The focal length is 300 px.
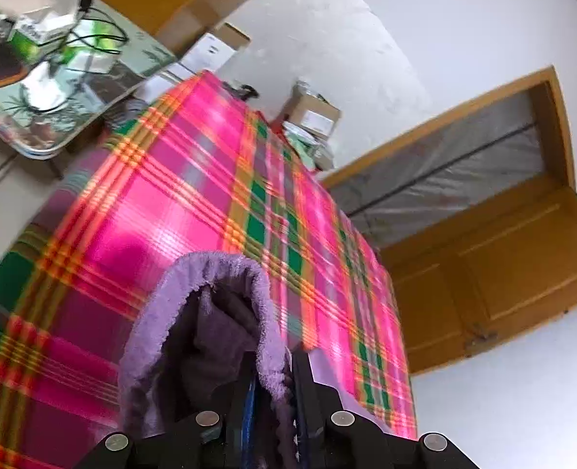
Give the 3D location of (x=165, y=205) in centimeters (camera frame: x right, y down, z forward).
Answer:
(-11.3, -2.9, 25.8)

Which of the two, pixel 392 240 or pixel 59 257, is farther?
pixel 392 240

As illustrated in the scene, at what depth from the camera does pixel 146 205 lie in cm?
24.0

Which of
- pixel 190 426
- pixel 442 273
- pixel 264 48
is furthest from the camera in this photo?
pixel 442 273

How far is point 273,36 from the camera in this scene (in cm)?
110.4

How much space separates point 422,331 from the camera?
1.448 meters

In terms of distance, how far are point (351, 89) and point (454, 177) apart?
1.013 m

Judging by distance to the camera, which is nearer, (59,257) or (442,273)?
(59,257)

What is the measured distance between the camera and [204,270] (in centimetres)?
13.7

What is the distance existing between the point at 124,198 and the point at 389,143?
1420mm

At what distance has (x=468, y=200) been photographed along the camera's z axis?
1858 mm

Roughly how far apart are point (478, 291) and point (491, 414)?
2.227 ft

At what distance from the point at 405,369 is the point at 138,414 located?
27.18 inches

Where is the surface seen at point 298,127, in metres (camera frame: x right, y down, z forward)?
(0.044, -0.462, 1.220)

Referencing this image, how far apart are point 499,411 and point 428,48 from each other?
1.785 m

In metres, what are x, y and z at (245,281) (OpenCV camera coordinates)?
(-0.021, 0.022, 0.140)

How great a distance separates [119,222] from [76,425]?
0.500 ft

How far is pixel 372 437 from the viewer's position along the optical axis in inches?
2.47

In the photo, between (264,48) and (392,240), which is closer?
(264,48)

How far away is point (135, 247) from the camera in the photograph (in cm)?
21.0

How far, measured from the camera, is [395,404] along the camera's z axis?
0.485 metres

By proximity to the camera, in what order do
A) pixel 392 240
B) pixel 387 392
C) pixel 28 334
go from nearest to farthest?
1. pixel 28 334
2. pixel 387 392
3. pixel 392 240

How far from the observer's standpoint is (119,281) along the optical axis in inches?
7.27
